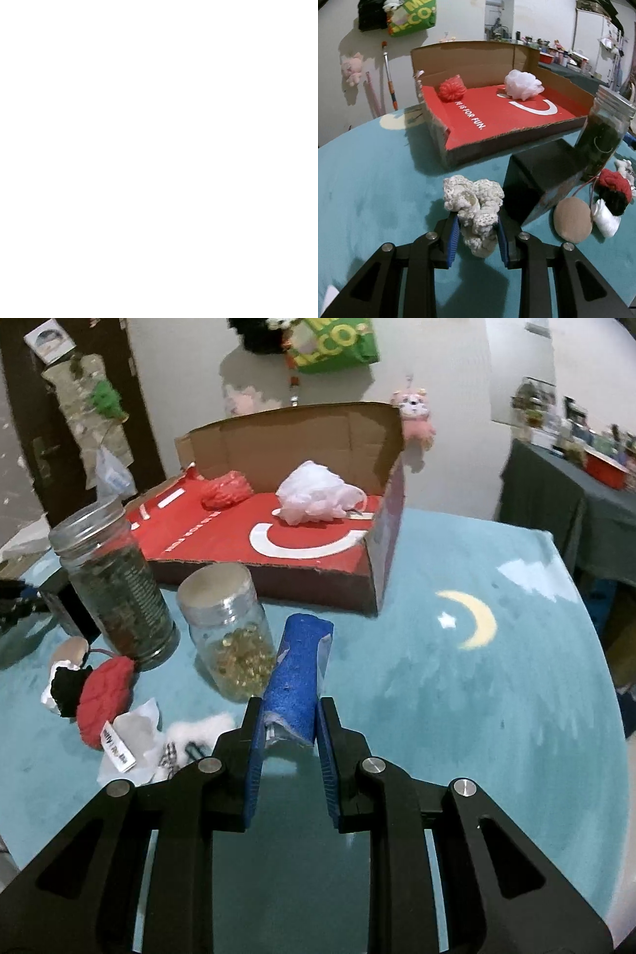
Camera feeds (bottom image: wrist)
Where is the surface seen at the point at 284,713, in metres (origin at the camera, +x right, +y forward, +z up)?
(-0.012, 0.110, -0.029)

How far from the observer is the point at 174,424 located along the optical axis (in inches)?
48.61

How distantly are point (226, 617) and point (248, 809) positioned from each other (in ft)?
0.309

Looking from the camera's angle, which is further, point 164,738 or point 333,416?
point 333,416

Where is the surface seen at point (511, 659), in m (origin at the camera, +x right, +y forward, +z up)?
(0.138, 0.183, -0.017)

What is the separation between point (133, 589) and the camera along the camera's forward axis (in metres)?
0.172

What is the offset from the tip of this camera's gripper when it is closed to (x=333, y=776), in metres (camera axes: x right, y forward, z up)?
(0.016, -0.052, -0.005)

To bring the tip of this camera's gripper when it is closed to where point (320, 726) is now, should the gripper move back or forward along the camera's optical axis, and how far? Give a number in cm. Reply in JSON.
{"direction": "back", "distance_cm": 2.5}

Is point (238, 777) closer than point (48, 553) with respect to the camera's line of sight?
Yes

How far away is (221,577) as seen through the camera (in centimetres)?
14.7

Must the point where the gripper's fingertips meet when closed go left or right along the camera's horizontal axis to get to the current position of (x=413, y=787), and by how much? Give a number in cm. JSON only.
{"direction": "right", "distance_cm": 3.6}

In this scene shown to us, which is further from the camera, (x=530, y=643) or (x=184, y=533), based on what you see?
(x=184, y=533)

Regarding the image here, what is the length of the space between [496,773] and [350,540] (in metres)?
0.255

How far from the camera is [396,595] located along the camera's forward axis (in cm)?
24.3

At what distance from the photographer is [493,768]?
0.438 feet

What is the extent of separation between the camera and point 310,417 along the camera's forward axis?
0.342 m

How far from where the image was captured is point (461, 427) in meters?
0.895

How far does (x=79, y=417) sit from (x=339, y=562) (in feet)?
5.109

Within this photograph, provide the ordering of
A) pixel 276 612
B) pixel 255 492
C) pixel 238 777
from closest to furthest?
pixel 238 777 → pixel 276 612 → pixel 255 492

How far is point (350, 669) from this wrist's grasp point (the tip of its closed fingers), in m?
0.074

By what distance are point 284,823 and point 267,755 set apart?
0.041m

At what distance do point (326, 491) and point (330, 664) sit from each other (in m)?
0.205

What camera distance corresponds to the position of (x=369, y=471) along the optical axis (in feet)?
1.230

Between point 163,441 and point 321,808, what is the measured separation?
1932mm

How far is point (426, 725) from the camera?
160 millimetres

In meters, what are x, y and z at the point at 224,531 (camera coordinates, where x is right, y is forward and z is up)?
(-0.119, 0.361, 0.135)

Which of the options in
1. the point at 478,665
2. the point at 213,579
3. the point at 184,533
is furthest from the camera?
the point at 184,533
